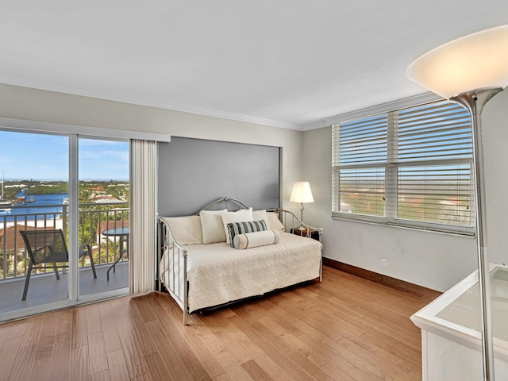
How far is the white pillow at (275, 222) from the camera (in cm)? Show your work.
Edges: (266, 211), (283, 231)
True span ≈ 41.5 cm
Span in the image = √((283 − 266)² + (231 − 211)²) = 26 px
Focal length ≈ 260 px
Depth = focal length × true span ÷ span in the image = 260 × 41.5 ÷ 26 = 415.0 cm
